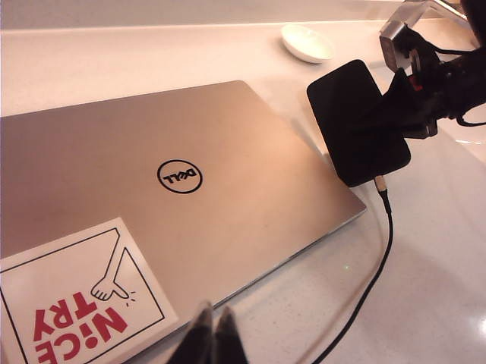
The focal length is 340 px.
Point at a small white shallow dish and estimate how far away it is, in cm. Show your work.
Position in the image: (307, 43)
Opposite edges: (281, 34), (332, 55)
Span in the image = √((332 - 281)² + (55 - 34)²) = 55 px
True span ≈ 9.7 cm
Depth = focal length × true span / span in the image = 340 × 9.7 / 55 = 60.0 cm
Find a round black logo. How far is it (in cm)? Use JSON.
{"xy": [180, 177], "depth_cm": 30.8}
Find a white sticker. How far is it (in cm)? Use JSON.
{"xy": [72, 303], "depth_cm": 21.6}
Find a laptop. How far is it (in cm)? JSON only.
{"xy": [166, 189], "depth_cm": 29.4}
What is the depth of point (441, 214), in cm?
43.0
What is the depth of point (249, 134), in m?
0.377
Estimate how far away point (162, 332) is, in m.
0.222
